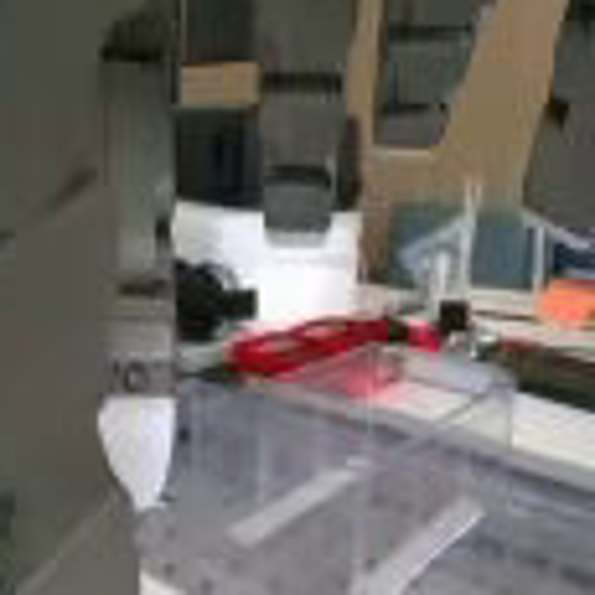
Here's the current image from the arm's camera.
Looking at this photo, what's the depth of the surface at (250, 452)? 39.9 centimeters
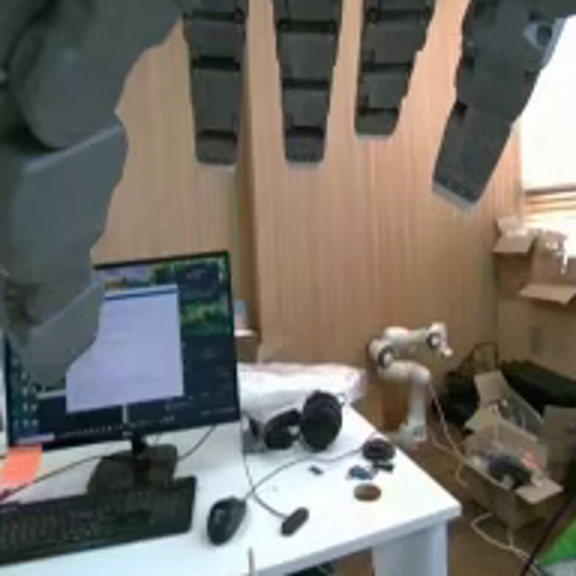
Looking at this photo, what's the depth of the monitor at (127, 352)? 99.3 centimeters
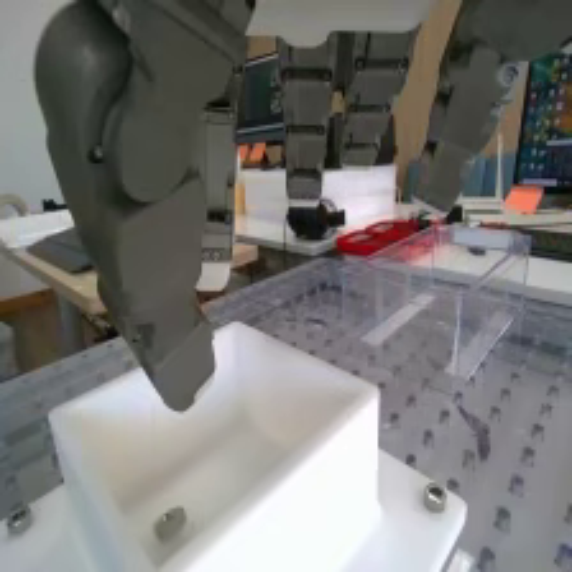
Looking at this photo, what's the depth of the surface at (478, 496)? 18.0 centimeters
